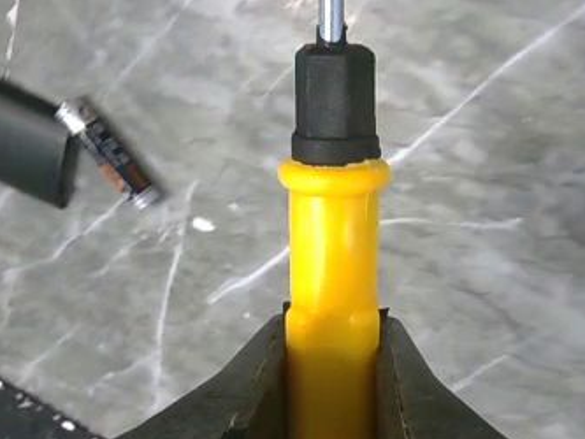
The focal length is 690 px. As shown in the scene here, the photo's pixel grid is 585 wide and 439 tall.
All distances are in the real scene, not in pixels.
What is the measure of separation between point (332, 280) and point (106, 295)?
7.32 inches

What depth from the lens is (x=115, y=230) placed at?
265mm

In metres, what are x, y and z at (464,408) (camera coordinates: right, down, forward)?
(0.024, 0.026, 0.092)

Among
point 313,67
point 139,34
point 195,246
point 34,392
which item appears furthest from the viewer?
point 34,392

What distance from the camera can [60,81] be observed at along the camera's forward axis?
24.4 cm

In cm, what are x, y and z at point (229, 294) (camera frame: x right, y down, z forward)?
(-2.3, 2.8, 25.8)

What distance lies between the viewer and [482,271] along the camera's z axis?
0.216 metres

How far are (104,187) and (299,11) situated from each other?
101 millimetres

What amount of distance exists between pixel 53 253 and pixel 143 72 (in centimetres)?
9.2

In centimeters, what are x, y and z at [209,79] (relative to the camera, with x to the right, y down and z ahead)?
(-2.6, -4.4, 22.3)

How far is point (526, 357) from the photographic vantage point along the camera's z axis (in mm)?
223

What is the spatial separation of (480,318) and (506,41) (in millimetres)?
90

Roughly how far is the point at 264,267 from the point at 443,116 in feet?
0.281

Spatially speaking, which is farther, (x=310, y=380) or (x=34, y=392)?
(x=34, y=392)

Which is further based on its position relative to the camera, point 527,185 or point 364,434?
point 527,185

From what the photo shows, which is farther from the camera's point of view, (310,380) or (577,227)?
(577,227)

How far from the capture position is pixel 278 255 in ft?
0.795

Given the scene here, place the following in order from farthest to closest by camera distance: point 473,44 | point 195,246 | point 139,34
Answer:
point 195,246 → point 139,34 → point 473,44

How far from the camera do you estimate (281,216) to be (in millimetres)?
235

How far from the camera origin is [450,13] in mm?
187

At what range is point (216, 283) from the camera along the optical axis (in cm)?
25.8

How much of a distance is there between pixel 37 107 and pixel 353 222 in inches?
6.78

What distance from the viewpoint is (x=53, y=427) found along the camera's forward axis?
1.085 ft
